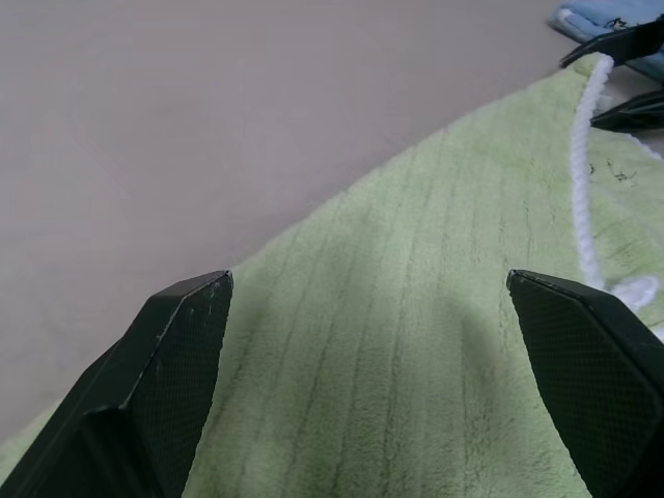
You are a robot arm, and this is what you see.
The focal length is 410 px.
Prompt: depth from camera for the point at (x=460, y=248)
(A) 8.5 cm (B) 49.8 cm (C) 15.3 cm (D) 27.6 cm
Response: (C) 15.3 cm

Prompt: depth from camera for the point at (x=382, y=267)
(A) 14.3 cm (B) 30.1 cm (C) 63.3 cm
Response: (A) 14.3 cm

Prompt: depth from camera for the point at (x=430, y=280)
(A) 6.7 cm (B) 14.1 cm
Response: (B) 14.1 cm

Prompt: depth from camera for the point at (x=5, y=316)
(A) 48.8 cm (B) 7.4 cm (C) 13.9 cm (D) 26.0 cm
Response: (C) 13.9 cm

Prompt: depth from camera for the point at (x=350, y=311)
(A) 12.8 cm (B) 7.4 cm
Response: (A) 12.8 cm

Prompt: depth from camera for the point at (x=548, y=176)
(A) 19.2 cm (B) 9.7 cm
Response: (A) 19.2 cm

